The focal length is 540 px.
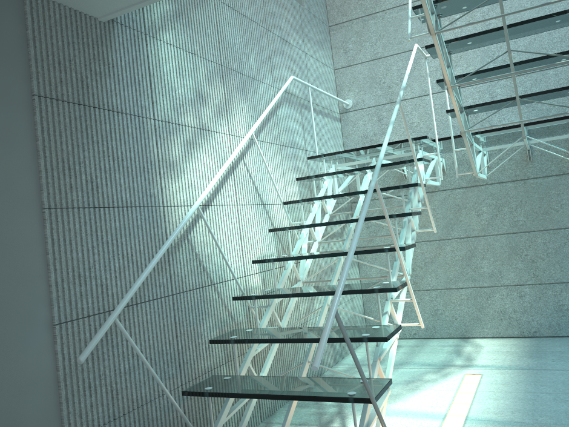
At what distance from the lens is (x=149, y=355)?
2.26 m

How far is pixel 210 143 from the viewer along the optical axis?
286 centimetres

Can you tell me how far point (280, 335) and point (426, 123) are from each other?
2744 mm

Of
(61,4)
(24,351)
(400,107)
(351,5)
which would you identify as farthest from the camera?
(351,5)

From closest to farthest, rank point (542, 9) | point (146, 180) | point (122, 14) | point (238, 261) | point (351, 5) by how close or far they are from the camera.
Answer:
point (122, 14), point (146, 180), point (238, 261), point (542, 9), point (351, 5)

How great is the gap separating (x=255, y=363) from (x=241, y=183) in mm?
1015

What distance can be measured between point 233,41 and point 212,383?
1977 millimetres

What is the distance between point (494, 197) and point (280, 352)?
218cm

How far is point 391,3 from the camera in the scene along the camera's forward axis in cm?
459

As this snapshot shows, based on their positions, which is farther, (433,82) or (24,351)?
(433,82)

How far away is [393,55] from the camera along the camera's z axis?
15.1 feet

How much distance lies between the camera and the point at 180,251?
2.52m

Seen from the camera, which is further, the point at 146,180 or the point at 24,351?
the point at 146,180

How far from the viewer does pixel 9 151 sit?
177 centimetres

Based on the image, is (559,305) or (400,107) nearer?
(400,107)

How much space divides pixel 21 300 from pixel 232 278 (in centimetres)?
129

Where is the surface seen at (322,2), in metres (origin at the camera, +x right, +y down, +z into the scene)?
(0.34, -1.90, 4.77)

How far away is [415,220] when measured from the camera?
3.22 metres

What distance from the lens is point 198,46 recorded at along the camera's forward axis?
9.36 feet

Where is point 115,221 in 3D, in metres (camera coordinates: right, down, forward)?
(-0.68, 0.03, 2.16)

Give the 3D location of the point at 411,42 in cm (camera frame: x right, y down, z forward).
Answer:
(108, -145, 452)

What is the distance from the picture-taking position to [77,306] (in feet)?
6.36

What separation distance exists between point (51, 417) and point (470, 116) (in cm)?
371
